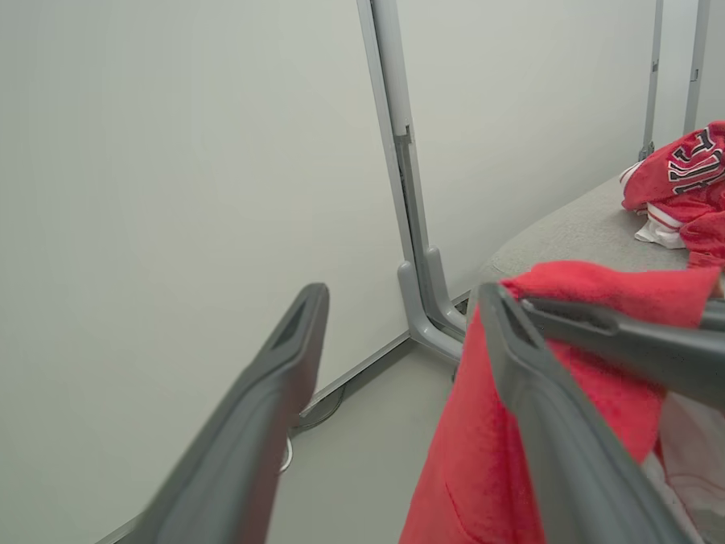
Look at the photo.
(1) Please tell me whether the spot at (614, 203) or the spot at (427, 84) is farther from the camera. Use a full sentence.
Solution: Checking the spot at (614, 203) against the spot at (427, 84), the farther from the camera turns out to be the spot at (427, 84).
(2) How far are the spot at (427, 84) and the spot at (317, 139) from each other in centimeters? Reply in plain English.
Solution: Straight-line distance, the spot at (427, 84) to the spot at (317, 139): 24.9 centimetres.
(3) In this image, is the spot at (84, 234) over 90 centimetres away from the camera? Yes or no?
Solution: no
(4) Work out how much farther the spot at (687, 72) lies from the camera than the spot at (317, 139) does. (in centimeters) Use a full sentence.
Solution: The spot at (687, 72) is farther from the camera than the spot at (317, 139) by 41.8 centimetres.
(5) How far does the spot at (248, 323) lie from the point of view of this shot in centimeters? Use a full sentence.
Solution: The depth at the spot at (248, 323) is 65.6 centimetres.
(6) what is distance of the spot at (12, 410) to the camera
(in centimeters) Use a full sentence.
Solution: The z-distance from the camera to the spot at (12, 410) is 51.6 centimetres.
